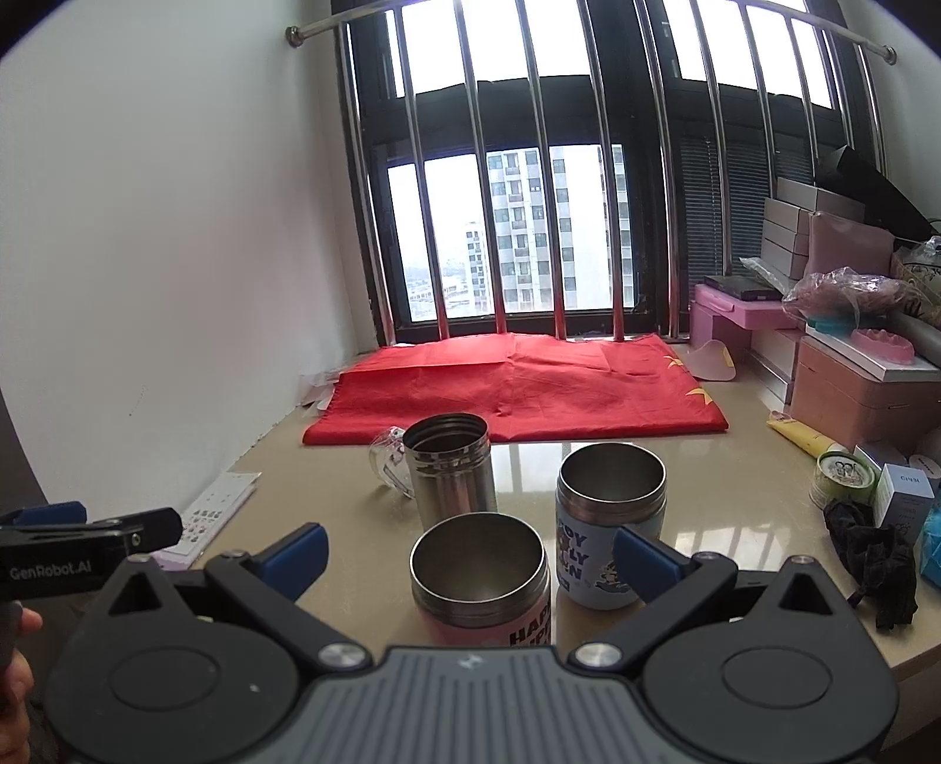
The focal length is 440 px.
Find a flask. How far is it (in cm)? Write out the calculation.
Position in the image: (450, 465)
Endpoints: (411, 476), (491, 460)
Apparent span = sqrt((491 - 411)^2 + (476 - 460)^2) = 82 px
Actual span ≈ 6.0 cm
Distance from the camera = focal length * actual span / apparent span = 440 * 6.0 / 82 = 32.2 cm
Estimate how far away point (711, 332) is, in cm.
75.8
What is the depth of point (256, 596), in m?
0.07
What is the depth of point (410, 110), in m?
0.75
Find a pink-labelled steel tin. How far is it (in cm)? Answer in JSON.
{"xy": [480, 579], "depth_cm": 28.3}
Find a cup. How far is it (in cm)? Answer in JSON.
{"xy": [391, 465], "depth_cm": 48.3}
